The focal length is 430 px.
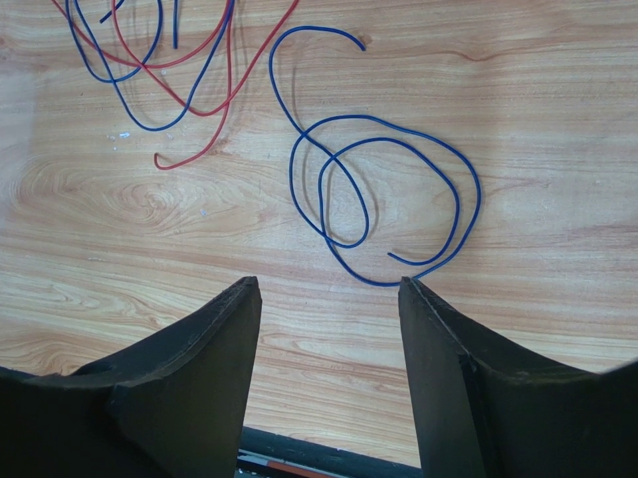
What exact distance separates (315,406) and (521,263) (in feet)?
0.542

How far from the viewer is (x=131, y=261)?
0.323 metres

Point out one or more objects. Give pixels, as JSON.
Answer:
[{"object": "separate coiled blue cable", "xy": [458, 210]}, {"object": "red cable", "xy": [209, 114]}]

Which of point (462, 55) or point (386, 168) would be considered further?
point (386, 168)

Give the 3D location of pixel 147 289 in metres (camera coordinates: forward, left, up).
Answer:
(0.323, 0.128, -0.038)

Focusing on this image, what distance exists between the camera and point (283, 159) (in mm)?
261

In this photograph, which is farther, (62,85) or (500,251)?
(62,85)

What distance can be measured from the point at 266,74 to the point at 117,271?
19.0cm

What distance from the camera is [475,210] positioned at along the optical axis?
0.228m

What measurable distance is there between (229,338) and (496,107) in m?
0.180

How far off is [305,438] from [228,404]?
0.222 meters

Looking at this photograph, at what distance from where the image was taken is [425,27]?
0.712ft

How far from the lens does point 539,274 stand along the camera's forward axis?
8.82 inches

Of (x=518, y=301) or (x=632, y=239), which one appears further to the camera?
(x=518, y=301)

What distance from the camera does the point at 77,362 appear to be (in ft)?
1.215

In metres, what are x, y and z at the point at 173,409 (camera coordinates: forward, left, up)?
(0.070, 0.024, -0.028)

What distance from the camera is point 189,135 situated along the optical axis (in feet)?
0.921

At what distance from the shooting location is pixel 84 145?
1.031 feet
